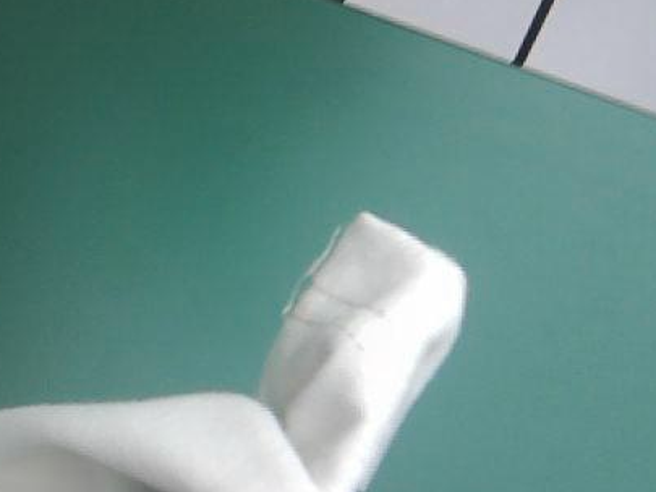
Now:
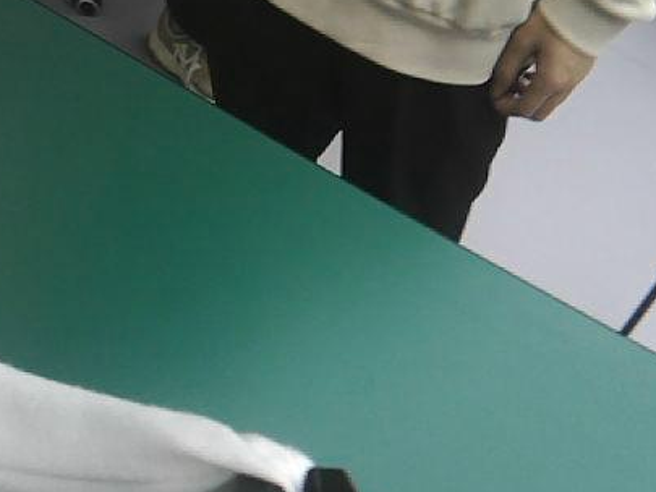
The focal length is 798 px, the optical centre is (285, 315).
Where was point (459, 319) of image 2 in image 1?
[248, 84]
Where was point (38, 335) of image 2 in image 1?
out of view
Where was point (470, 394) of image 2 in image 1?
[278, 190]
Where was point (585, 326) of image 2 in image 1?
[431, 65]
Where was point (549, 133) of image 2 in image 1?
out of view
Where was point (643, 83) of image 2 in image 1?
out of view
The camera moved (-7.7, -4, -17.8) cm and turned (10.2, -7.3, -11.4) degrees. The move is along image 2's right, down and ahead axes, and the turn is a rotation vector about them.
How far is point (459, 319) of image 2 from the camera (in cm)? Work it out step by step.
Same point in image 1: (248, 84)
Lens distortion: small
Without the rotation = (248, 84) rotated by (-10.2, 7.3, 11.4) degrees = (380, 238)
Disparity in y = 238 - 319 = -81 px
Pixels from centre = 238 - 315 = -77 px
Depth = (focal length × move down - pixels from centre × move ahead) / disparity = (798 × (-4) - (-77) × (-17.8)) / (-81) = (-3192 - 1370.6) / (-81) = -4562.6 / (-81) = 56.3 cm
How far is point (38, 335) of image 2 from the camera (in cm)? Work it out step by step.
Same point in image 1: out of view, so can't triangulate
Depth ≈ 48.8 cm
